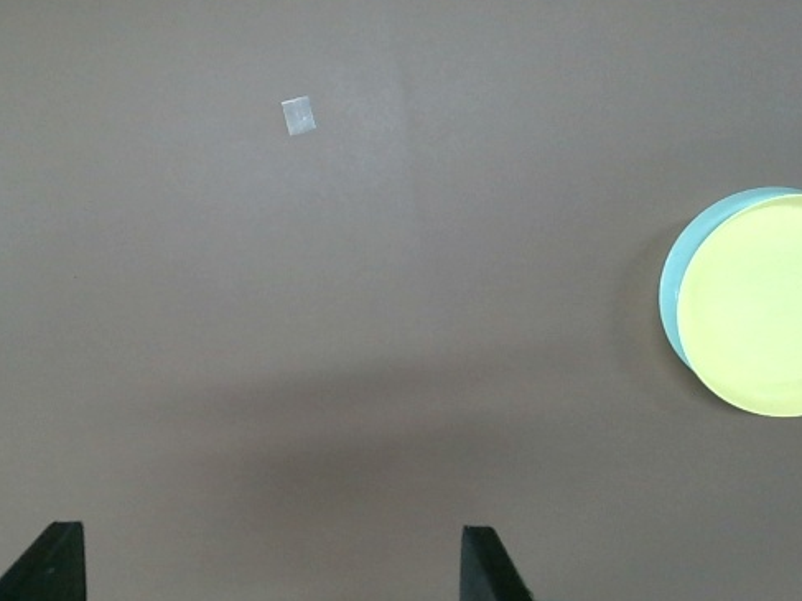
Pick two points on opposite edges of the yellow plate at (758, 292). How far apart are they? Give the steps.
True size ≈ 18.1 cm
Edges: (756, 204), (756, 412)
Apparent size = 412 - 204 = 208 px
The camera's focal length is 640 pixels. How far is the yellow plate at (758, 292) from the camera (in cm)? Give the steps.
Distance = focal length × true size / apparent size = 640 × 18.1 / 208 = 55.7 cm
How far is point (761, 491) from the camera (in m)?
0.577
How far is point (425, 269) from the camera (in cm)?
56.7
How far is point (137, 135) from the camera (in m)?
0.567
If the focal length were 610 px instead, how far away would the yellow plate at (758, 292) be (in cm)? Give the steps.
Distance = focal length × true size / apparent size = 610 × 18.1 / 208 = 53.1 cm
